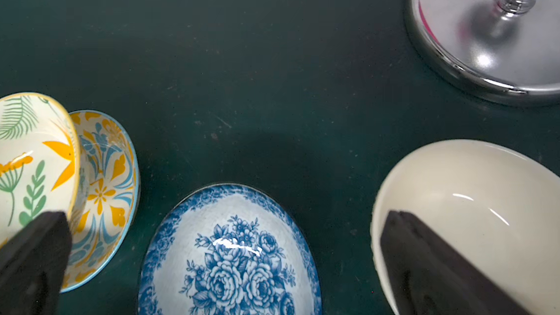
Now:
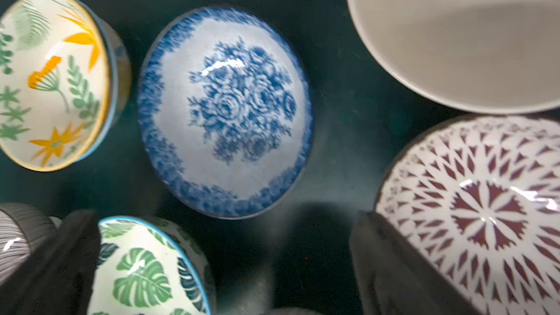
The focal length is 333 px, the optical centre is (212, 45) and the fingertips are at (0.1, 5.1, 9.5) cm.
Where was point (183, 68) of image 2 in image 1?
[195, 228]
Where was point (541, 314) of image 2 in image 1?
out of view
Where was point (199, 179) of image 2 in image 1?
out of view
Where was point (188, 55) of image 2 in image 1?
[204, 217]
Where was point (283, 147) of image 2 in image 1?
out of view
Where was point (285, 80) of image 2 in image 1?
[289, 279]
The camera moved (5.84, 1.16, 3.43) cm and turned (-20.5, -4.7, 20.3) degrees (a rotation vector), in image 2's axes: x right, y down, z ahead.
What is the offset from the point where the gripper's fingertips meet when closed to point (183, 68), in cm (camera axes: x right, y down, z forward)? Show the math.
Same point in image 1: (195, 228)
Lens distortion: small
Corrected for the turn = (195, 228) rotated by (20.5, 4.7, -20.3) degrees = (260, 87)
Parallax in x = 260 - 183 = 77 px
Pixels from centre = 260 - 212 = 48 px
Depth = (focal length * move right - pixels from centre * move ahead) / parallax = (333 * 5.84 - 48 * 3.43) / 77 = (1944.72 - 164.64) / 77 = 1780.08 / 77 = 23.1 cm
Right of the camera = (x - centre x) * depth / focal length = (183 - 212) * 23.1 / 333 = -2.0 cm
Down from the camera = (y - centre y) * depth / focal length = (68 - 45) * 23.1 / 333 = 1.6 cm
Offset = (right, down, depth) - fingertips = (-2.0, 1.6, 23.1) - (0.1, 5.1, 9.5) = (-2.1, -3.5, 13.6) cm
Would closing now pinch that exact spot? no
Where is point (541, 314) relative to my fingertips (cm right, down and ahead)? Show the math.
Same point in image 1: out of view, so can't triangulate
Depth by eye ≈ 15.7 cm
Right of the camera ≈ 15.6 cm
Down from the camera ≈ 11.9 cm
Offset = (right, down, depth) - fingertips = (15.6, 11.9, 15.7) - (0.1, 5.1, 9.5) = (15.5, 6.8, 6.2) cm
Would closing now pinch that exact spot? no
